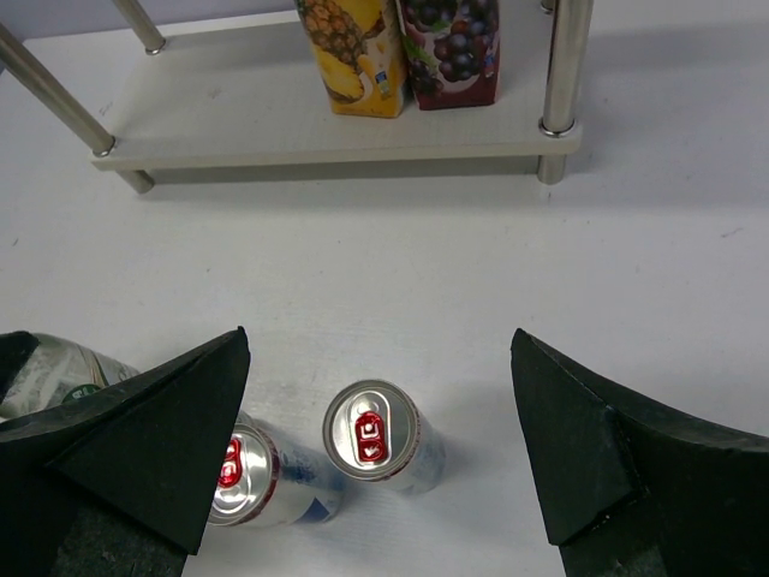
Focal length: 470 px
- How far is the can located at column 380, row 441 from me, looking through this camera?
Options: 46 centimetres | 24 centimetres | 13 centimetres | 87 centimetres
- 24 centimetres
- Do we move right or left to line up with the pineapple box located at column 353, row 35?
Options: left | right
- left
- What's the along-axis gap between the gripper tips and the grape box located at column 449, row 35?
Options: 29 centimetres | 60 centimetres
- 29 centimetres
- How far is the pineapple box located at column 353, row 35 beyond where the jaws currently end, along the gripper axis?
Options: 30 centimetres | 44 centimetres
- 30 centimetres
- Give the horizontal offset in the image from the fingertips to the grape box located at column 449, row 35.
Options: left by 5 centimetres | right by 5 centimetres
- right by 5 centimetres
